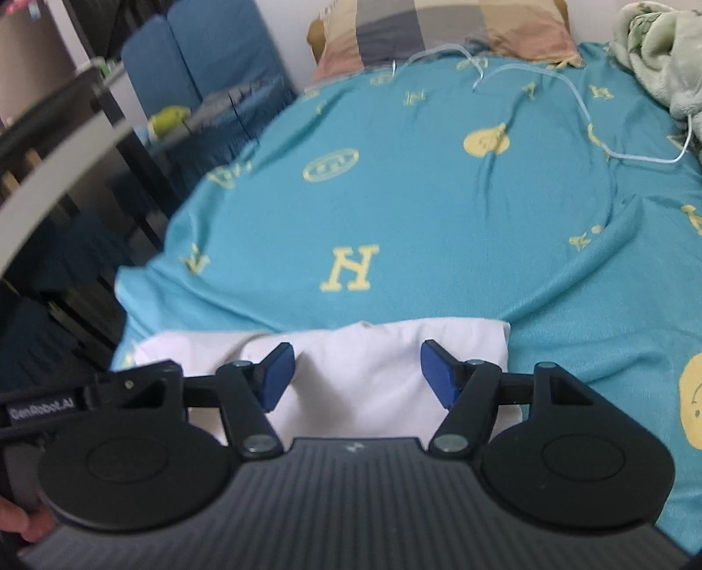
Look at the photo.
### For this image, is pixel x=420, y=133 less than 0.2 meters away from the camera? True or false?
false

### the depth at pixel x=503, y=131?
~0.348 meters

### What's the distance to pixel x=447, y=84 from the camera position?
~0.499 meters

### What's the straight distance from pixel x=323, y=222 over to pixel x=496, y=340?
~0.228 meters

